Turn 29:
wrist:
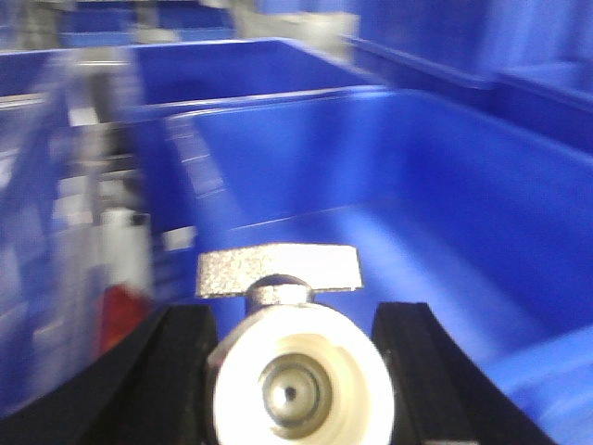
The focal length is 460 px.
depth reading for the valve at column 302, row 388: 9.5 cm.
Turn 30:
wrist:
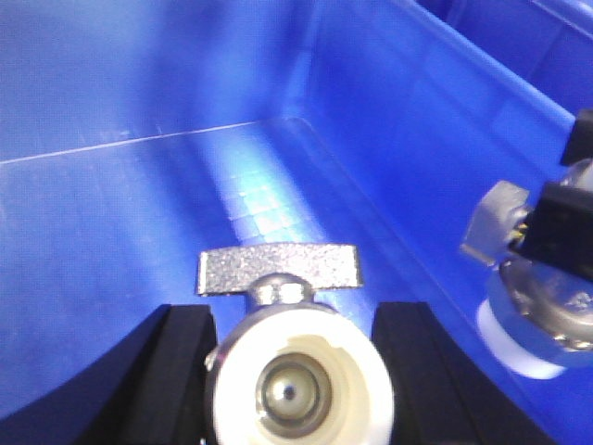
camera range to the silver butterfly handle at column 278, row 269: 10.4 cm.
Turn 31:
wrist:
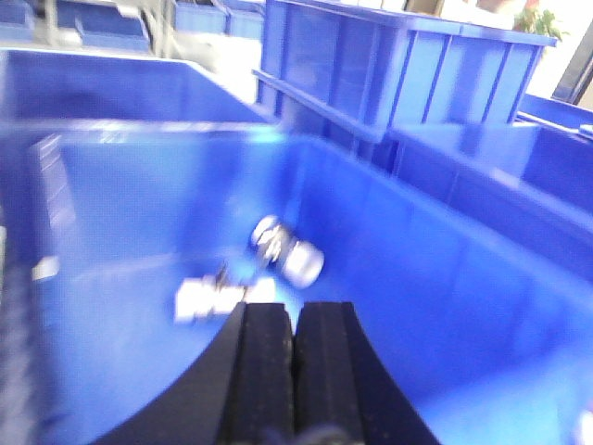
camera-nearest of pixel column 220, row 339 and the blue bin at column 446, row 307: Pixel column 220, row 339.
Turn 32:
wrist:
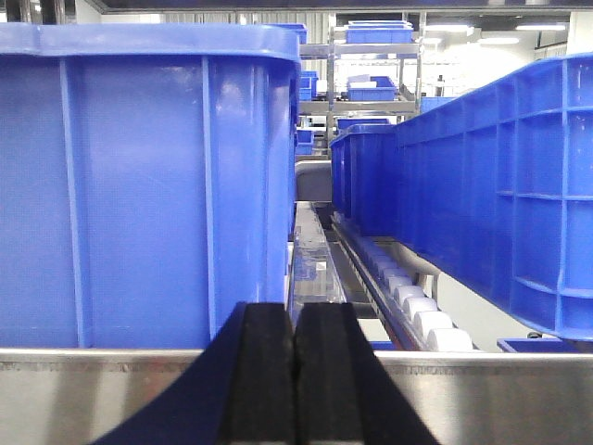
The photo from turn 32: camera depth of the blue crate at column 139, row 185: 23.4 cm.
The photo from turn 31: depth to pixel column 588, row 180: 75.9 cm.
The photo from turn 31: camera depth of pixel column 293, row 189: 60.7 cm.
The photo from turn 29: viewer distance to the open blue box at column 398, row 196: 65.6 cm.
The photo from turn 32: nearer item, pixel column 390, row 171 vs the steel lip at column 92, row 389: The steel lip at column 92, row 389.
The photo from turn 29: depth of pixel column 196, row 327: 9.6 cm.
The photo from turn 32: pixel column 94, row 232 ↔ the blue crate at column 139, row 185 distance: 3.5 cm.
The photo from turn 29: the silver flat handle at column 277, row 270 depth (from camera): 10.4 cm.
